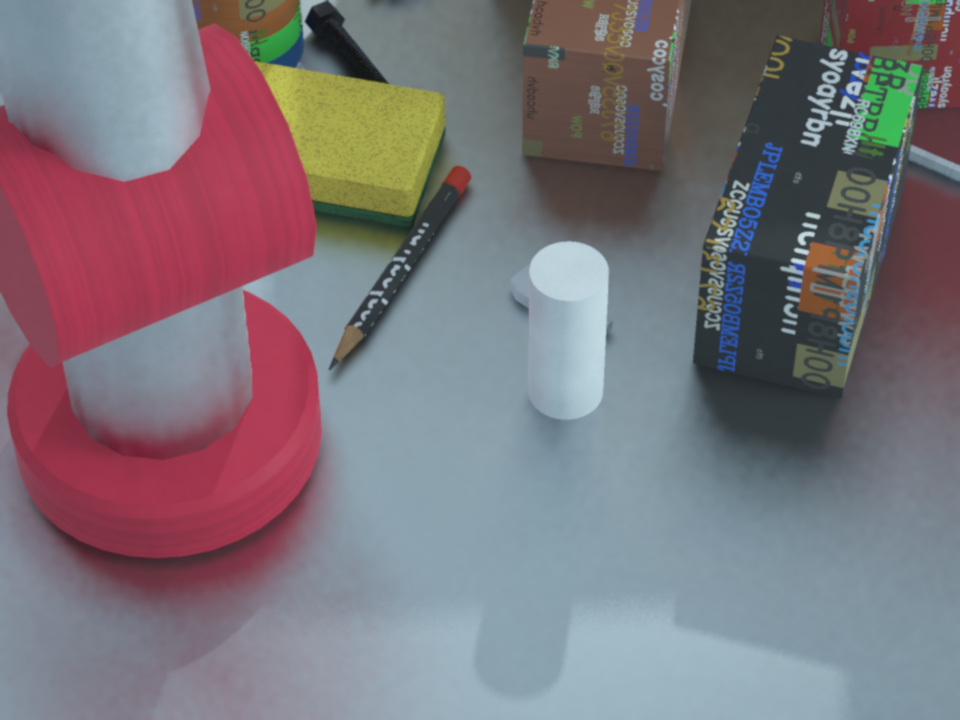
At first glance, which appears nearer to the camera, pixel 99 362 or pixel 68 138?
pixel 68 138

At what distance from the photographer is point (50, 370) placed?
112.3 centimetres

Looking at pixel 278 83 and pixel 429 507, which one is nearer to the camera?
pixel 429 507

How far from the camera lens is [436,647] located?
3.528 ft

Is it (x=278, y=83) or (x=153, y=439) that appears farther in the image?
(x=278, y=83)

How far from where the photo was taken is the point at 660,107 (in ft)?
3.972

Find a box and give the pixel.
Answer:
(806,216)

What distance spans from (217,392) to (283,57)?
252 mm

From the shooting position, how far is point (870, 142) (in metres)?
1.145

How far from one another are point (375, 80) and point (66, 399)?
0.808ft

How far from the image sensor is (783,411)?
1152 mm

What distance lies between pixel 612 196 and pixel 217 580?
27.3 cm

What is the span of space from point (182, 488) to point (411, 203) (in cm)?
19.8

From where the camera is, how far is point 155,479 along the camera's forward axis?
108.6cm

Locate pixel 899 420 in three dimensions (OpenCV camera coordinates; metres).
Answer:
(0.180, 0.026, 1.148)

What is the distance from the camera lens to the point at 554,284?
3.593 feet

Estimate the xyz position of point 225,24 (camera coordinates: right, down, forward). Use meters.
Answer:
(-0.119, -0.157, 1.245)

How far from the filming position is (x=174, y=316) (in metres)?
1.029

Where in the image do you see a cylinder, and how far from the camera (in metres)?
(567,329), 1.103 metres
